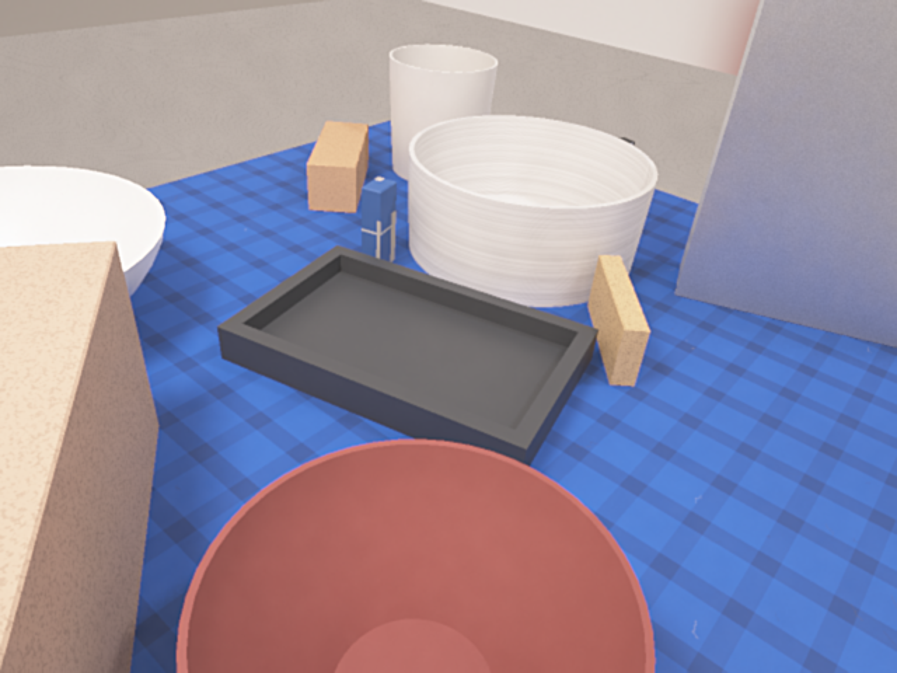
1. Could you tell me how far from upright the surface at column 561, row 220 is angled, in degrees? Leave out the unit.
2
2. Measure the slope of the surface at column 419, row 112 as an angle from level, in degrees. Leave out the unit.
87
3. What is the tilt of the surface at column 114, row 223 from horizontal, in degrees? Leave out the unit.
54
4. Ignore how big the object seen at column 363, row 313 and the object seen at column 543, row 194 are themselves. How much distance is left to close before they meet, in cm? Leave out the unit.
2
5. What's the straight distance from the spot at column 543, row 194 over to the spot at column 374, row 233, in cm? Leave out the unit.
17
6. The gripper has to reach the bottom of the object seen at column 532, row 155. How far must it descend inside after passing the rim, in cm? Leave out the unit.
6
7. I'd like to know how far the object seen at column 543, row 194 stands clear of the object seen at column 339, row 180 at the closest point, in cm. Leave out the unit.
4
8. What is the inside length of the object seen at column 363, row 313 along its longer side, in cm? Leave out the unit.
15
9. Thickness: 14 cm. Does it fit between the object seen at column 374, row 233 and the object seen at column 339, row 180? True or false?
false
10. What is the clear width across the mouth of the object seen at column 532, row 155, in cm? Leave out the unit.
15
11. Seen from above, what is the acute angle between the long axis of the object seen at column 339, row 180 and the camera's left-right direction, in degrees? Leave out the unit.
90
